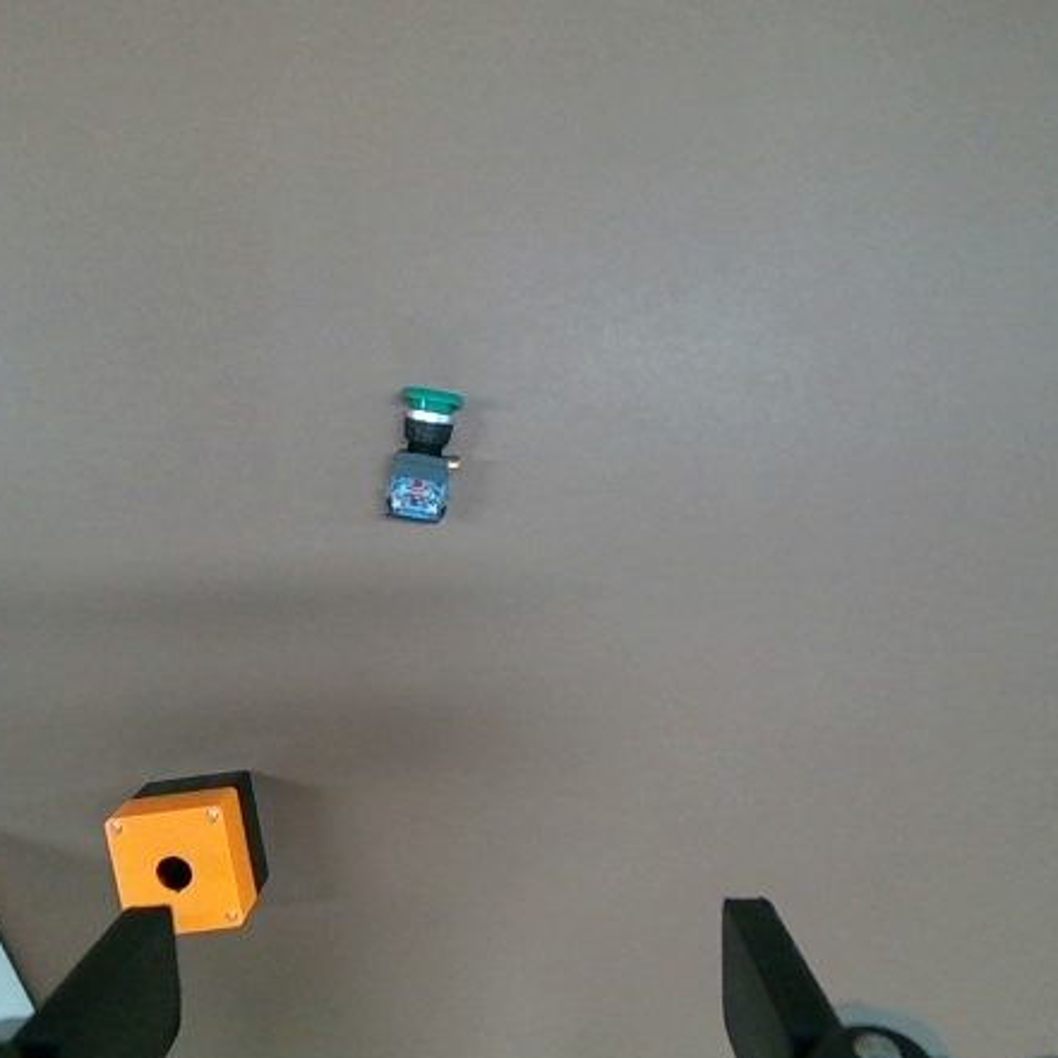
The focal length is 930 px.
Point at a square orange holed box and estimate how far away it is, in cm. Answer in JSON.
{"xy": [183, 840], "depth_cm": 55.2}
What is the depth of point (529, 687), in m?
0.602
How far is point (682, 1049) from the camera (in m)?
0.642
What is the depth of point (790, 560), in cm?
58.9
